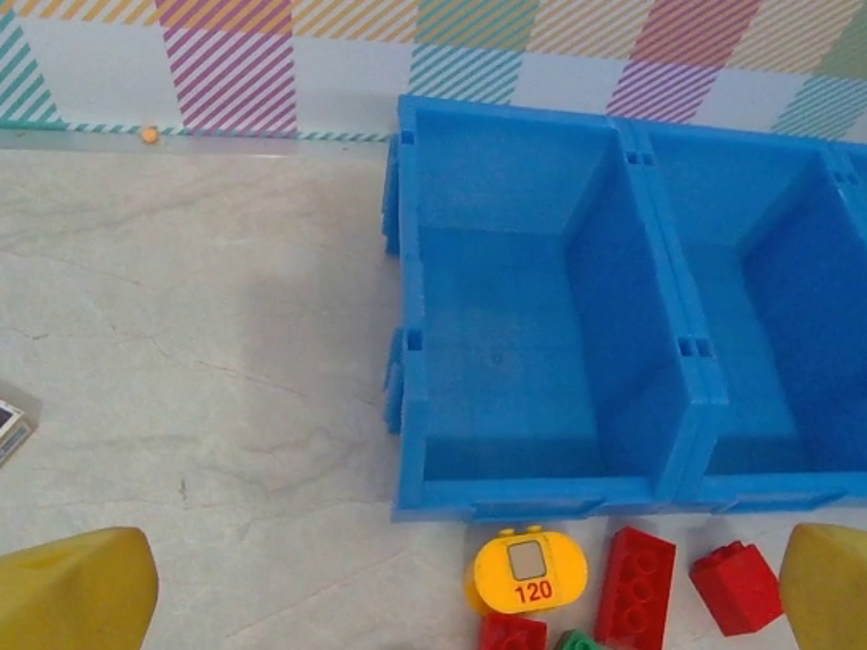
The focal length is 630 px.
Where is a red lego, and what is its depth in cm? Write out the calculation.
Position in the image: (641, 559)
Opposite edges: (602, 586), (668, 598)
Size in the image = √((668 - 602)² + (598 - 586)²) = 67 px
Real size ≈ 3.8 cm
Depth = focal length · real size / size in the image = 630 · 3.8 / 67 = 35.7 cm
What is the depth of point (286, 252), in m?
0.446
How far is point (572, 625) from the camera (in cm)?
35.0
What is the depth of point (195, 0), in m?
0.414
